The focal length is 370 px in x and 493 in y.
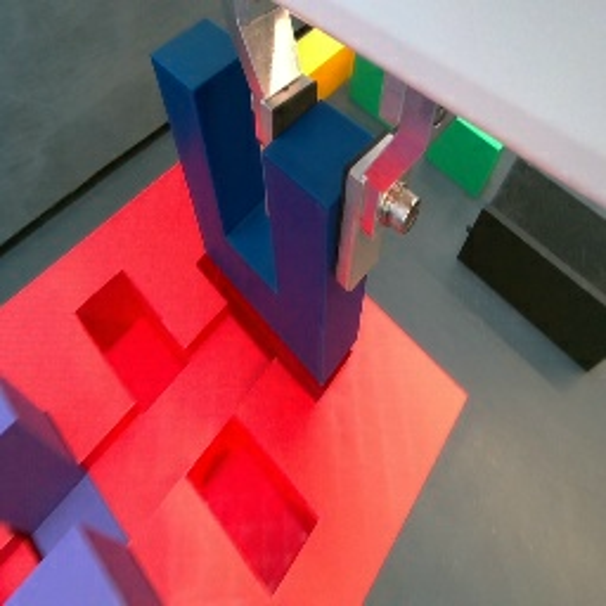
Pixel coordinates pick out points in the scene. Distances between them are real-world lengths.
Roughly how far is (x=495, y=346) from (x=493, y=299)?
1.37 inches

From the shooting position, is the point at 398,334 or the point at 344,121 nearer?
the point at 344,121

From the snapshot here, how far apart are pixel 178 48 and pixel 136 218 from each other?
4.50 inches

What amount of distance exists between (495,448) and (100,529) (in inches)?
9.83

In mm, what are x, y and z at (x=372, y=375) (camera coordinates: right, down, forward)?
(45, 30, 216)

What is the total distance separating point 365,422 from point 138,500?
124mm

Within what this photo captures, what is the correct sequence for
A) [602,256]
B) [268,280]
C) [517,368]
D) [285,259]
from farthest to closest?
1. [602,256]
2. [517,368]
3. [268,280]
4. [285,259]

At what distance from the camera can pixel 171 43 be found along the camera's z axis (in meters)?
0.161

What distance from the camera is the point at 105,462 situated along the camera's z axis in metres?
0.197

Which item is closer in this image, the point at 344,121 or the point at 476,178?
the point at 344,121

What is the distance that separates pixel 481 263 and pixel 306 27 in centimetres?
31.2

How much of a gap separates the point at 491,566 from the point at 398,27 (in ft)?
0.813

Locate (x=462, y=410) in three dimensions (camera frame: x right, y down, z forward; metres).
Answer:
(0.121, 0.057, 0.268)

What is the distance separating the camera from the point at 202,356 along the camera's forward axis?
0.225 meters

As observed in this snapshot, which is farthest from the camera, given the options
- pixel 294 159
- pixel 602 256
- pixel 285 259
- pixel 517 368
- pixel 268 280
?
pixel 602 256

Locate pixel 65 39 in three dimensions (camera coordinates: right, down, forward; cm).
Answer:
(-19.2, -16.7, 30.6)

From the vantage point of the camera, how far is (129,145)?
1.124 ft

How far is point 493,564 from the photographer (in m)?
0.228

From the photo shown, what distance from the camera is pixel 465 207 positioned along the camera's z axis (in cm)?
35.1

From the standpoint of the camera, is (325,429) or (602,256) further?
(602,256)

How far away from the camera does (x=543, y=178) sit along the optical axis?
0.321 m

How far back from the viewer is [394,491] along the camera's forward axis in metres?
0.191

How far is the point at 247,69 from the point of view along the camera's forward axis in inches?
4.96
